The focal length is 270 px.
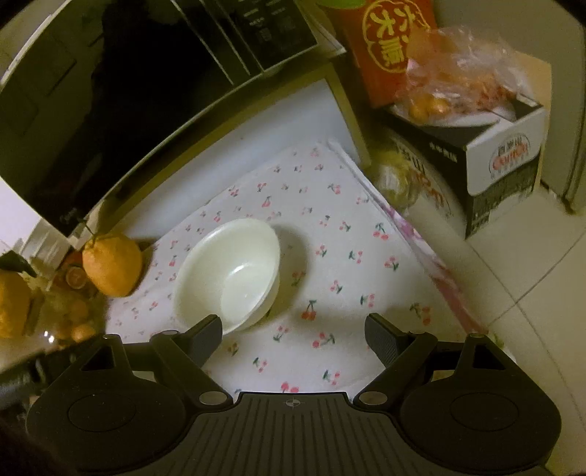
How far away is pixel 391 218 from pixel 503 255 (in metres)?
0.389

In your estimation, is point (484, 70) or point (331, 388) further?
point (484, 70)

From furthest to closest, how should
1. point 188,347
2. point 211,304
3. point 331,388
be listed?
point 211,304
point 331,388
point 188,347

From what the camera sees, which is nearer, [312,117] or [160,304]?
[160,304]

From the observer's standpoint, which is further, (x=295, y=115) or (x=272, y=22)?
(x=295, y=115)

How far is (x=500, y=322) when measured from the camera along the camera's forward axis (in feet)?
1.200

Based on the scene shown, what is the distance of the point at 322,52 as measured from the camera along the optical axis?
30.1cm

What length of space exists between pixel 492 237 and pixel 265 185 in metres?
0.453

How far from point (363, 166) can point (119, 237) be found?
400 millimetres

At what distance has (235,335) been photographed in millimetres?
216

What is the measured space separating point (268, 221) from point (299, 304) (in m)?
0.110

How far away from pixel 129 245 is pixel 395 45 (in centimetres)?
56.3

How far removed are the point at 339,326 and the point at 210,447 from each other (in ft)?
0.486

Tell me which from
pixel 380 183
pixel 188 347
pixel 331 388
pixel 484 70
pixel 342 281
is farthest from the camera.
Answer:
pixel 380 183

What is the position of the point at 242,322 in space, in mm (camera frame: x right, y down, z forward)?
(-41, 51, 194)

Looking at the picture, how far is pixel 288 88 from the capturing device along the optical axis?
0.316 meters

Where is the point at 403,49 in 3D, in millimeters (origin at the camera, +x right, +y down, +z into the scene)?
(200, -384, 381)

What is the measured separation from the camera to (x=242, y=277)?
24.8 centimetres

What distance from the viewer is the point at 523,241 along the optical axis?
1.331ft

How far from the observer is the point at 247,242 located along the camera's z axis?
0.240m

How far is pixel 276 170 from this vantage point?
0.336m

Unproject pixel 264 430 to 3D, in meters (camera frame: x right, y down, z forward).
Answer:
(-0.006, 0.034, 0.044)

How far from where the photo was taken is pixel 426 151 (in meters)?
0.426
